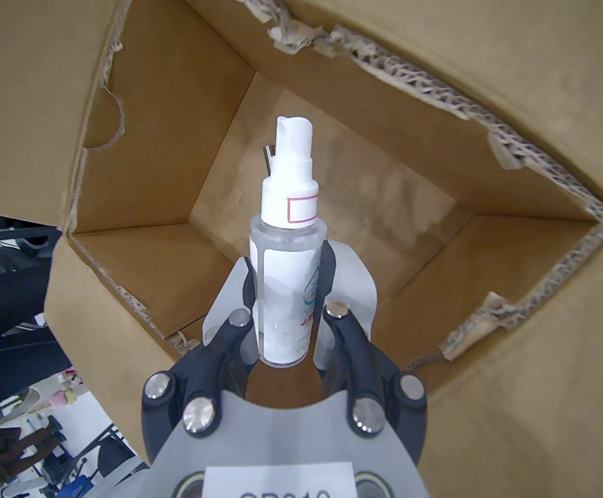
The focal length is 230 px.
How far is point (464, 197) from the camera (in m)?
0.194
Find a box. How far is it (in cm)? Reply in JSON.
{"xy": [153, 130], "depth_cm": 21.1}
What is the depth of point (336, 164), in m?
0.254
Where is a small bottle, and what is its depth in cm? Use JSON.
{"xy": [288, 234], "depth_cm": 9.7}
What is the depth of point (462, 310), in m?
0.139
